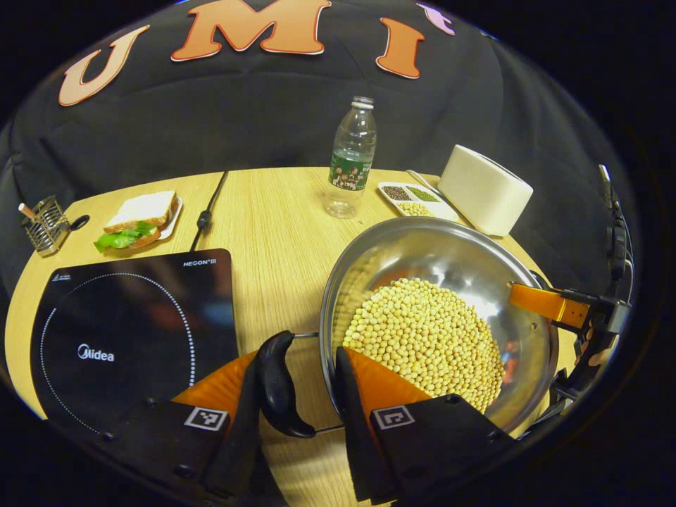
Kindly provide the distance between the black induction cooktop near (129, 339) and the steel pot near (412, 246). Answer in a sentence.
Answer: The distance is about 28.3 centimetres.
Tell which is farther away: the plate near (173, 222) or the black induction cooktop near (129, 339). Answer in a sentence.
Answer: The plate lies farther out.
Depth of the surface at (446, 221) from the viewer? Tell me briefly.
Answer: Around 22.8 centimetres.
i need the depth for the surface at (163, 207)
Tell me briefly.
Answer: 25.9 centimetres or so.
Depth estimate for the steel pot near (412, 246), please. Answer in a sentence.
Answer: The steel pot near (412, 246) sits about 22.9 centimetres away.
So how far away from us is the surface at (371, 317) in this picture? Tell me briefly.
Answer: About 20.2 centimetres from the camera.
